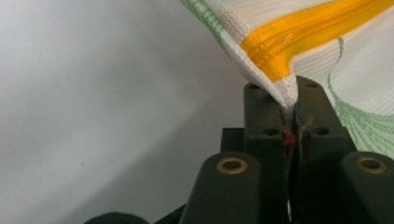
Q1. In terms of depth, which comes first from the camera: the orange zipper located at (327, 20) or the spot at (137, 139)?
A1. spot at (137, 139)

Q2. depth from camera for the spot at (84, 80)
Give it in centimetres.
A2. 12.5

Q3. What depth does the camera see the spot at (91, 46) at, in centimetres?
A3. 12.9

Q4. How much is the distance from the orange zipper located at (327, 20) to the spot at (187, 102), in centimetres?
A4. 7.6

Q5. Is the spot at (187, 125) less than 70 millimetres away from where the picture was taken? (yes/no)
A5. no

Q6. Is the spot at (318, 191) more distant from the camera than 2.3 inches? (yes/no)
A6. yes

